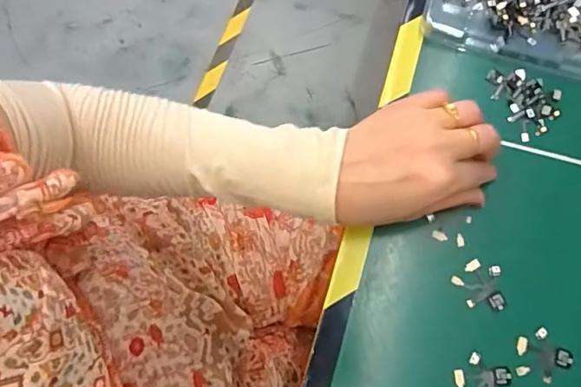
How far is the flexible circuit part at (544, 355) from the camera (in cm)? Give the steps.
Opposite edges: (521, 335), (560, 370)
Real span ≈ 3.4 cm
Apparent span = √((560 - 521)² + (370 - 335)²) = 52 px
Focal length ≈ 490 px
Distance from the camera = focal length × real span / apparent span = 490 × 3.4 / 52 = 32.0 cm
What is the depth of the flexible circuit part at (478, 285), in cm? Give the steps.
Opposite edges: (450, 278), (499, 278)
Real span ≈ 3.3 cm
Apparent span = 499 - 450 = 49 px
Distance from the camera = focal length × real span / apparent span = 490 × 3.3 / 49 = 33.0 cm
